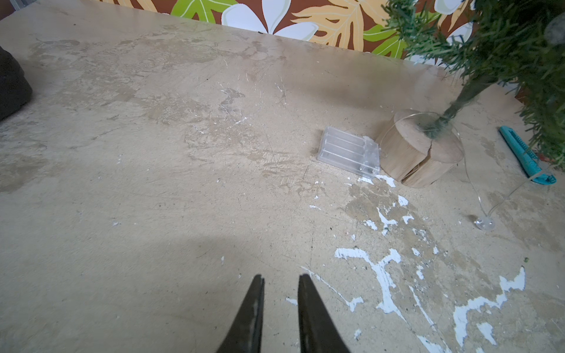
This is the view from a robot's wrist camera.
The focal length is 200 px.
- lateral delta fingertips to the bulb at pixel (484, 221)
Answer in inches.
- 10.3 in right
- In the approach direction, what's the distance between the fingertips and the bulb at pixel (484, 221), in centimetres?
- 14.0 cm
